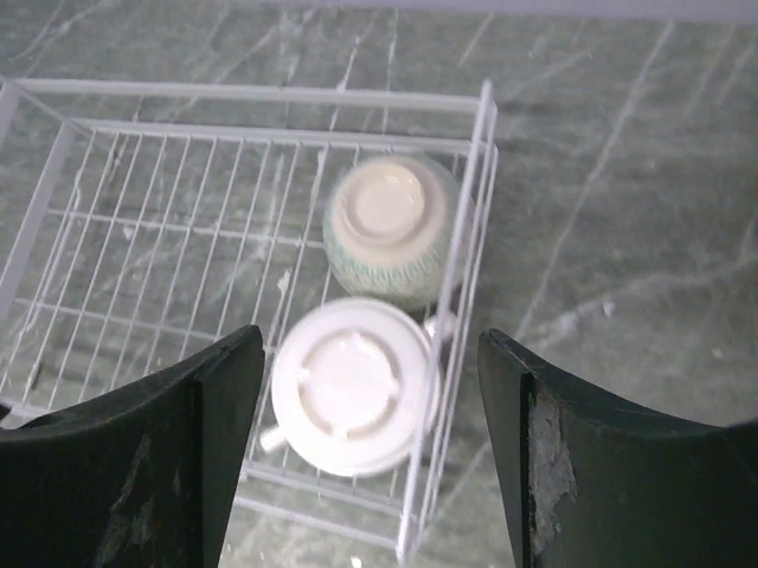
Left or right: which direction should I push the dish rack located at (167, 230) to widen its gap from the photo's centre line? Left.
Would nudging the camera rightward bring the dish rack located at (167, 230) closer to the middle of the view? No.
